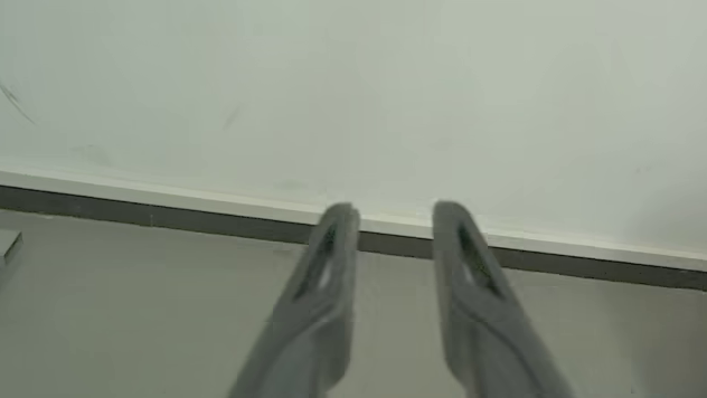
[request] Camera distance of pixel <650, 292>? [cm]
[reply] 84.7 cm
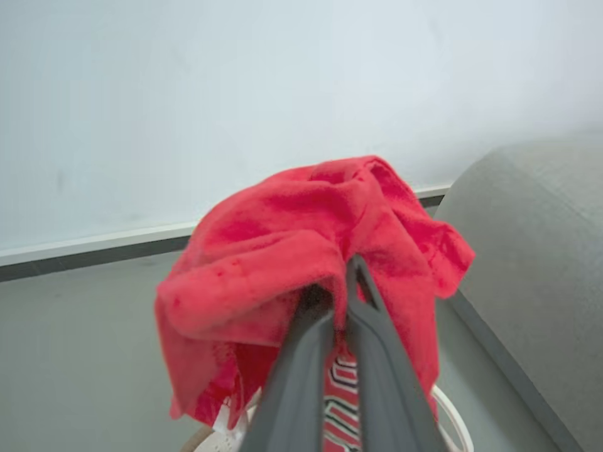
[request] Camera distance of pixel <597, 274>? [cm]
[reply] 32.2 cm
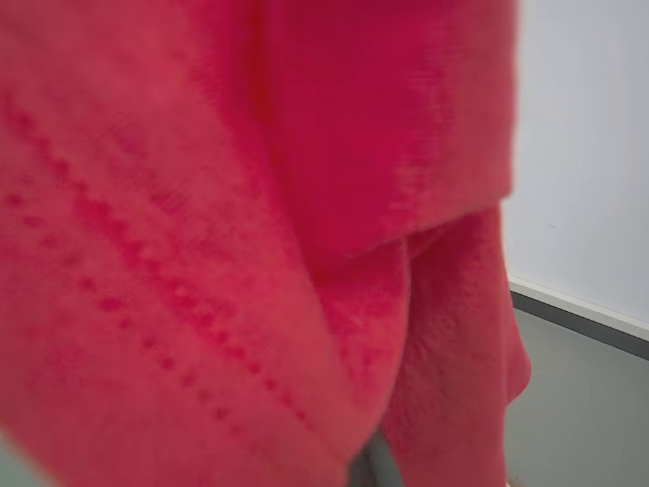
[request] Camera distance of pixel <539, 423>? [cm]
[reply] 47.6 cm
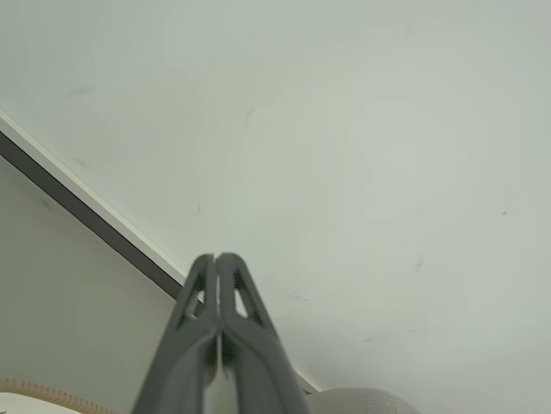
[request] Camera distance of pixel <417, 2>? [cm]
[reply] 55.8 cm
